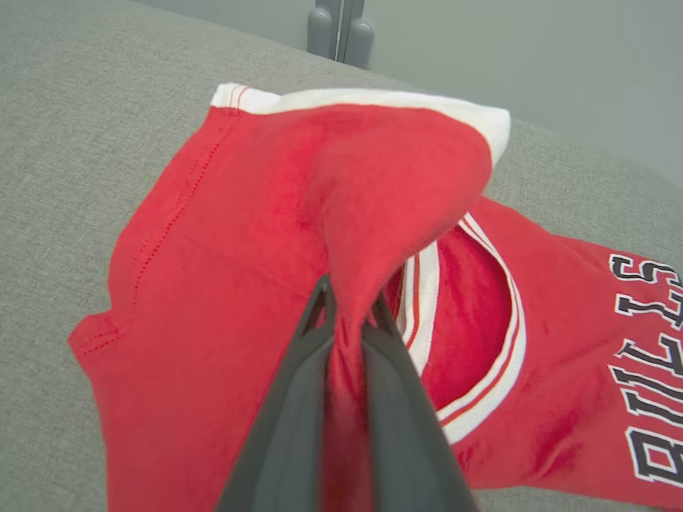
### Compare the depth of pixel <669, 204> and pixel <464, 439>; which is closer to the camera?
Pixel <464, 439>.

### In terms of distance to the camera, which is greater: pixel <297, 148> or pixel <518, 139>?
Pixel <518, 139>.

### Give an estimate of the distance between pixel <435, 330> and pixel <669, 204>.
Around 30.6 cm.

